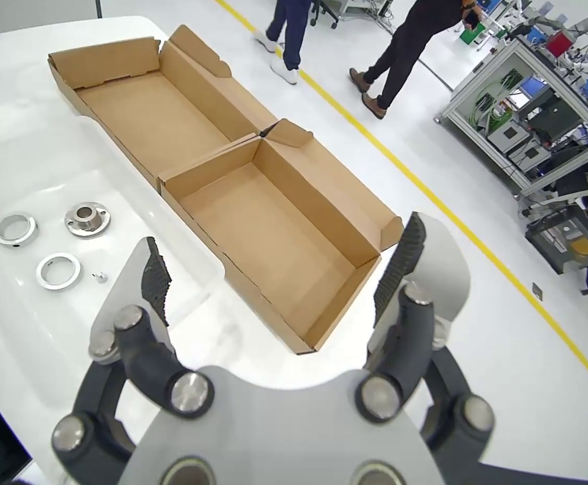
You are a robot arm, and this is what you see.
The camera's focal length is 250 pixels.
Q: I want to know how far the point at (416, 67) is from the camera. (Unit: millimetres)
A: approx. 3084 millimetres
Q: Guess how far the point at (440, 367) is from the lens. (Unit: millimetres)
A: approx. 82 millimetres
Q: If I'm looking through this camera, how far away is the point at (153, 120), in millimetres?
A: approx. 465 millimetres
Q: depth from camera for the point at (316, 143)
(Unit: millimetres)
A: approx. 669 millimetres
Q: What's the distance to the point at (460, 283) from the camera position, in millimetres?
A: approx. 88 millimetres
